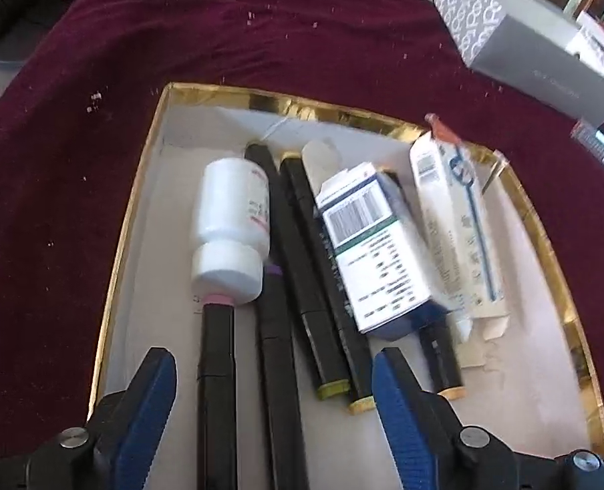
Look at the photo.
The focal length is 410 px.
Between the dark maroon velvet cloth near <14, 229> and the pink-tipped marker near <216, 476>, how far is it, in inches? Estimated: 5.6 in.
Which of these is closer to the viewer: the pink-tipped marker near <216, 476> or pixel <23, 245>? The pink-tipped marker near <216, 476> is closer.
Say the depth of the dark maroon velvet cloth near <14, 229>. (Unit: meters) About 0.159 m.
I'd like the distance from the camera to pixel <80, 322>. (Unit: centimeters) Depth: 15.0 cm.
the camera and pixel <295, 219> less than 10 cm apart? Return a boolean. false
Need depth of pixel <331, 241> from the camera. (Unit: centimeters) Roughly 19.2 cm.
